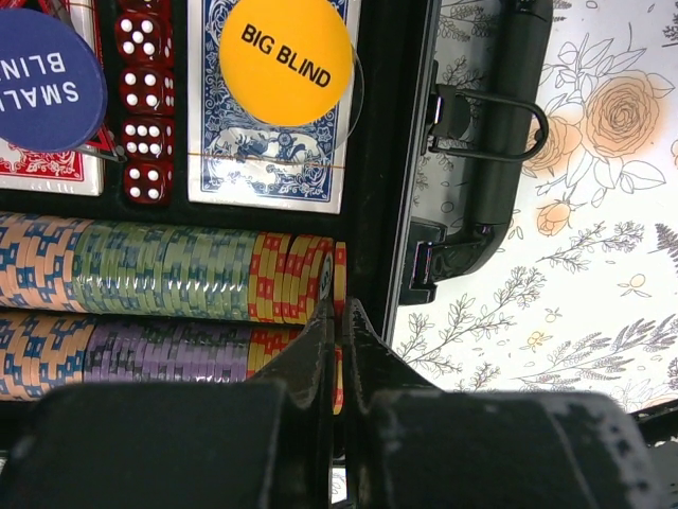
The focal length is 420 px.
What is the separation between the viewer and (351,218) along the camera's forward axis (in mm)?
178

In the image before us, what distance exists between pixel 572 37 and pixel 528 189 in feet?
0.234

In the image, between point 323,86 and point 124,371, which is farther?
point 124,371

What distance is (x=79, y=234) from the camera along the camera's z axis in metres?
0.163

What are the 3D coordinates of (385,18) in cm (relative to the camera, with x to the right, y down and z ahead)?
(1.4, -8.5, 14.7)

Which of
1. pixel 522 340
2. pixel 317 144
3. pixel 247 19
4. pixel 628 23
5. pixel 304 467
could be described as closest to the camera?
pixel 304 467

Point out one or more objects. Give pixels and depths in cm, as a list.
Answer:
- case (394,159): 15.7 cm
- chips (159,281): 16.3 cm
- handle (516,180): 18.9 cm

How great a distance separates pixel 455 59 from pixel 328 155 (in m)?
0.077

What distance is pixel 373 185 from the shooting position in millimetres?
164

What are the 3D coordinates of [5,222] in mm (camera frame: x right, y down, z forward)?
(-135, -13, 163)

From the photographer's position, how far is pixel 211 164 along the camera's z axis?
171mm

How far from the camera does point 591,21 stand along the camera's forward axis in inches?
7.44

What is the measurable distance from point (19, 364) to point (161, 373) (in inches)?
2.25

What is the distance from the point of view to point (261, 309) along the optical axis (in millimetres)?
170

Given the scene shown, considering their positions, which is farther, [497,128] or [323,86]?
[497,128]

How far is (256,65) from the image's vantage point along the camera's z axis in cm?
14.9

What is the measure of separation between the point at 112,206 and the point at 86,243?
0.021 metres

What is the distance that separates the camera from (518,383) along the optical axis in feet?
0.802
